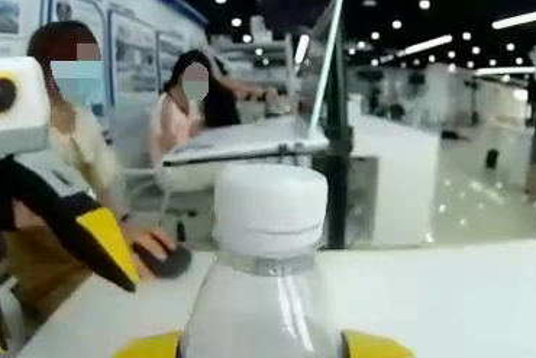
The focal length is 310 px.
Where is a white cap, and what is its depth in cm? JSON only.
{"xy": [270, 206], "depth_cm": 7.8}
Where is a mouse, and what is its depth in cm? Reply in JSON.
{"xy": [170, 268], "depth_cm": 37.6}
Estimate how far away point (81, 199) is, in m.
0.152
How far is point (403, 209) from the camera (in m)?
1.785
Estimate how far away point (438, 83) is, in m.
4.078
